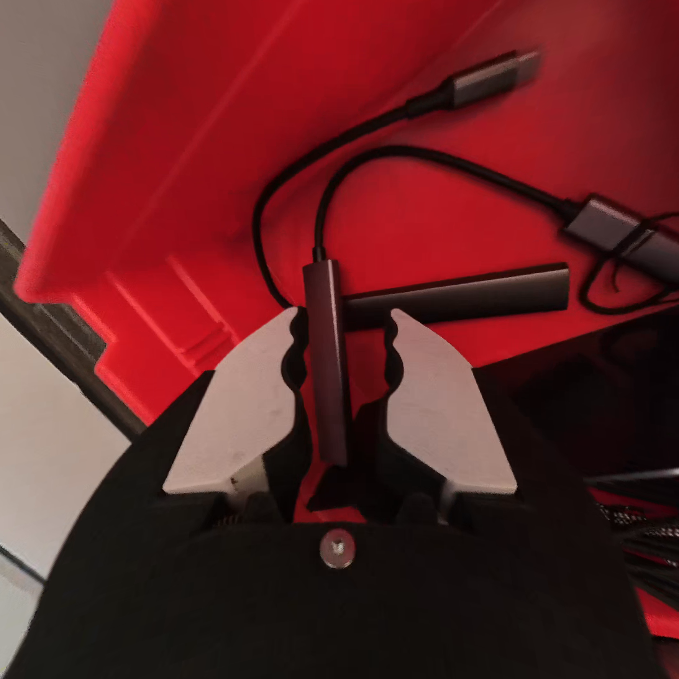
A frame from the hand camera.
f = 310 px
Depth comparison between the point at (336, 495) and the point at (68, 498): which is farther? The point at (68, 498).
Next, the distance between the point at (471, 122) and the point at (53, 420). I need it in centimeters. Approximately 257.3cm.
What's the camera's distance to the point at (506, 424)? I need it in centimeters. Approximately 7.4cm.
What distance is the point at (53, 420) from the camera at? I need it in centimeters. Approximately 191.5cm.
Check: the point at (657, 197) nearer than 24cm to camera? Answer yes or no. Yes.
